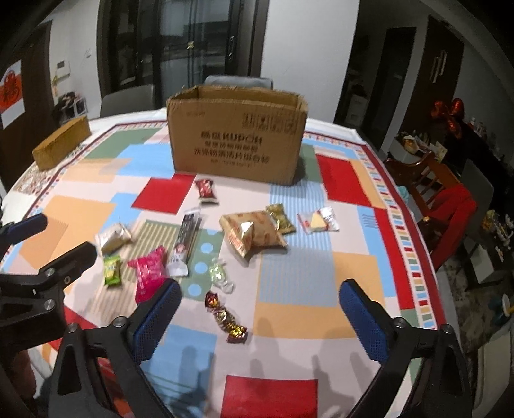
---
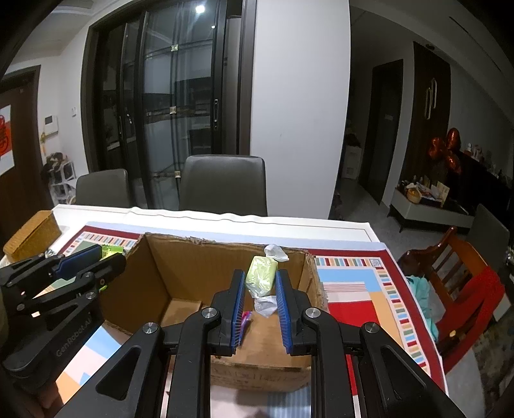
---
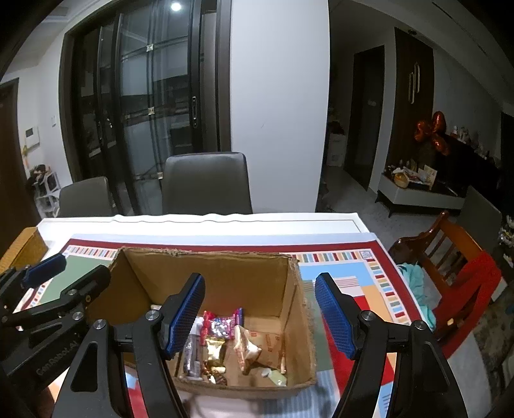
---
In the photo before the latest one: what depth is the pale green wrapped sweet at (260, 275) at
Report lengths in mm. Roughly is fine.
121 millimetres
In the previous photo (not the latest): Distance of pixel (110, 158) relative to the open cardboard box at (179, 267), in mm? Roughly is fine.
2048 millimetres
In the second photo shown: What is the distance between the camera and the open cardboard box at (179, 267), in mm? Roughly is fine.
270 millimetres
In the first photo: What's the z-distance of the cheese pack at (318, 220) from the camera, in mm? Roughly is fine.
302 millimetres
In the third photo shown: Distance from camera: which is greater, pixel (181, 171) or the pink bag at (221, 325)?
pixel (181, 171)
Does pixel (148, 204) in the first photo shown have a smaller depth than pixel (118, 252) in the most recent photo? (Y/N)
N
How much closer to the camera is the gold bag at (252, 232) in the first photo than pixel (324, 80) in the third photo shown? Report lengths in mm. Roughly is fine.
675 millimetres
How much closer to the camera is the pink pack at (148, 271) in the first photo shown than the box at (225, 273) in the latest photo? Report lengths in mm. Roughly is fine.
42 millimetres
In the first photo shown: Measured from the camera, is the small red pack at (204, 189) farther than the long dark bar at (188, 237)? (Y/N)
Y
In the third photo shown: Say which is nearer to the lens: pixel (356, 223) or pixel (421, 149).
pixel (356, 223)
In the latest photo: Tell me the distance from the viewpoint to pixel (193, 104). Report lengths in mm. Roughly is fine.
1071 millimetres
